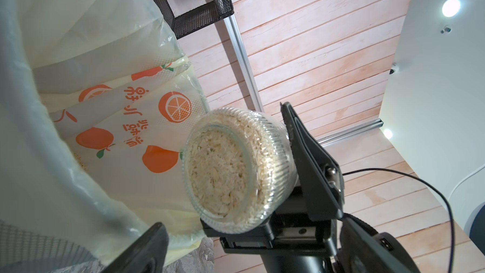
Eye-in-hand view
<question>Can you tell how far the open jar @ (238,166) is from the camera?
Options: 0.061 m | 0.160 m | 0.098 m</question>
<answer>0.098 m</answer>
<question>Is the gripper pointing at the open jar @ (238,166) tightly enough, meaning within 0.045 m?
Options: Yes | No</question>
<answer>Yes</answer>
